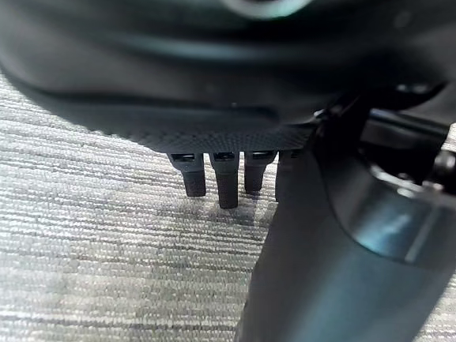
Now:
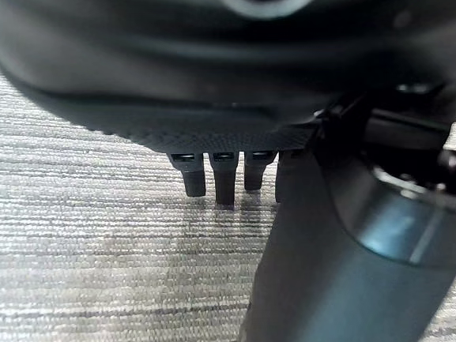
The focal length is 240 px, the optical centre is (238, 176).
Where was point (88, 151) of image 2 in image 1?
[82, 144]
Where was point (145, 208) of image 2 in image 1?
[135, 212]
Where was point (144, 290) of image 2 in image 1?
[125, 302]
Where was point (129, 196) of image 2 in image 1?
[120, 198]
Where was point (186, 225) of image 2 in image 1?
[177, 235]
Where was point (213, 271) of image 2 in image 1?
[199, 288]
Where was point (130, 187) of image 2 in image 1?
[122, 189]
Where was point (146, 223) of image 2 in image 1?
[135, 229]
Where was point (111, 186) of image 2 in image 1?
[103, 186]
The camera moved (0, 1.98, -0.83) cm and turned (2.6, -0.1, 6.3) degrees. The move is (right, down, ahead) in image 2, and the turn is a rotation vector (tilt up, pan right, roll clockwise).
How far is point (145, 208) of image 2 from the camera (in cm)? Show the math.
In image 1: (135, 212)
Lens distortion: small
Without the rotation = (135, 212) rotated by (-2.6, 0.1, -6.3) degrees = (140, 234)
Disparity in y = 234 - 208 = 26 px
Pixels from centre = 234 - 176 = 58 px
Depth = (focal length · move down - pixels from centre · move ahead) / disparity = (240 · 1.98 - 58 · (-0.83)) / 26 = (475.2 - (-48.14)) / 26 = 523.34 / 26 = 20.1 cm
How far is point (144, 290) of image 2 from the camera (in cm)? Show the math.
In image 1: (125, 302)
Lens distortion: small
Without the rotation = (125, 302) rotated by (-2.6, 0.1, -6.3) degrees = (138, 328)
Disparity in y = 328 - 290 = 38 px
Pixels from centre = 328 - 176 = 152 px
Depth = (focal length · move down - pixels from centre · move ahead) / disparity = (240 · 1.98 - 152 · (-0.83)) / 38 = (475.2 - (-126.16)) / 38 = 601.36 / 38 = 15.8 cm
